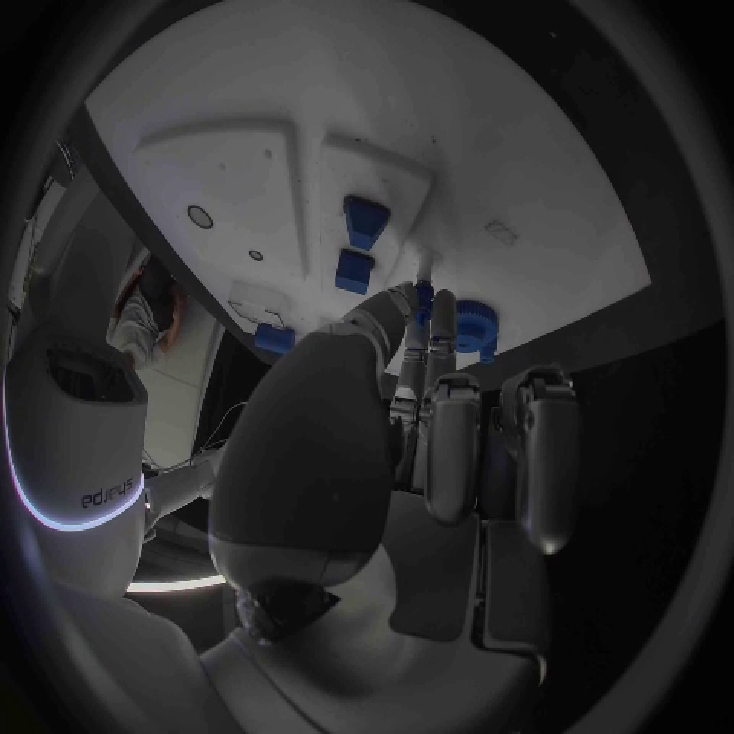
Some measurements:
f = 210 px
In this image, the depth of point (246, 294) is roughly 209 millimeters.
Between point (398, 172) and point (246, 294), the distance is 202 millimeters.
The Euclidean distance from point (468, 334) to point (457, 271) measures 52 millimeters.
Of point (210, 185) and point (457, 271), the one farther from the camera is point (457, 271).
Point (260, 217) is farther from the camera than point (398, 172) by 36 millimeters.
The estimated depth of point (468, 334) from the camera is 171 millimeters.
